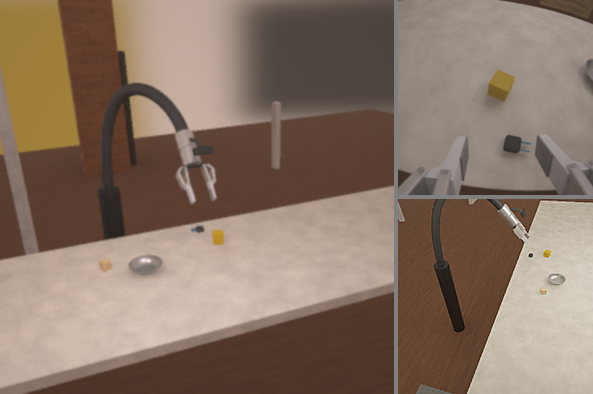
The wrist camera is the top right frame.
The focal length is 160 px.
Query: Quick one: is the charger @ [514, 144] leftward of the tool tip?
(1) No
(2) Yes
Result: (1)
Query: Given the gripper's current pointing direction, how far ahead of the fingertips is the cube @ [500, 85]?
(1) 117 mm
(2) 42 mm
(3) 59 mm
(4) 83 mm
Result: (1)
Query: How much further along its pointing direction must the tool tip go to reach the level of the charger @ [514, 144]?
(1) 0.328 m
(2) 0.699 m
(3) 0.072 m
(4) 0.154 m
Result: (3)
